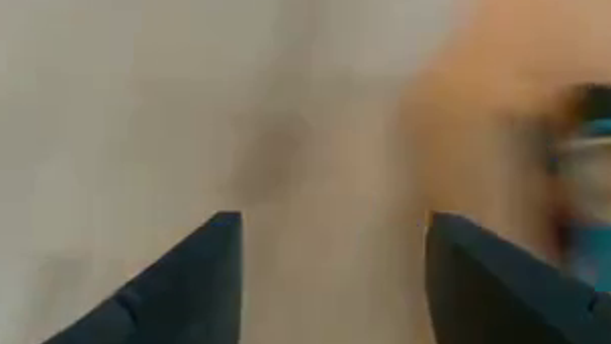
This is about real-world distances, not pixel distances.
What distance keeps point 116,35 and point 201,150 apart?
0.049 m

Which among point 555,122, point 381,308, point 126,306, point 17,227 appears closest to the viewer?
point 126,306

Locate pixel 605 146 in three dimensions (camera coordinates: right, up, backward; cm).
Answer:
(11.1, 1.0, -24.6)

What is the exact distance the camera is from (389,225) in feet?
0.748

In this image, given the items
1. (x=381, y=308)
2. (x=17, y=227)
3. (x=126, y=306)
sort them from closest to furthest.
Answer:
(x=126, y=306)
(x=17, y=227)
(x=381, y=308)

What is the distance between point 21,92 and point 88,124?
0.023 metres

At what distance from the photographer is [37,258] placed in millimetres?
190

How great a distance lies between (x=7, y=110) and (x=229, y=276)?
14.5 cm

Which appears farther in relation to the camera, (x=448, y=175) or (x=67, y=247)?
(x=448, y=175)

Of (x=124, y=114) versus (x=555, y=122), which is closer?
(x=124, y=114)

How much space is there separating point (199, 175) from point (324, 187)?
0.043 m

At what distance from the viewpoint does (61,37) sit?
211mm

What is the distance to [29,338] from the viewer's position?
184mm

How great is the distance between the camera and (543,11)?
209 mm

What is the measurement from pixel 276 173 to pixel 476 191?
73 mm

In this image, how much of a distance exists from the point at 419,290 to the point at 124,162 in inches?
4.15

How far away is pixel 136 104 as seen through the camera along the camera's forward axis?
0.699 feet

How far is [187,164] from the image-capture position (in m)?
0.212

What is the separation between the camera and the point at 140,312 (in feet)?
0.228

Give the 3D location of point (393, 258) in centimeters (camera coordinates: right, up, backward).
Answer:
(2.9, -2.9, -22.5)

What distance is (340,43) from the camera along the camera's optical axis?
243 millimetres

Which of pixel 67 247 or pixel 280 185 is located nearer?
pixel 67 247

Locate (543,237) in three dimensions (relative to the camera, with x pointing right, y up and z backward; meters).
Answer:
(0.083, -0.023, -0.237)
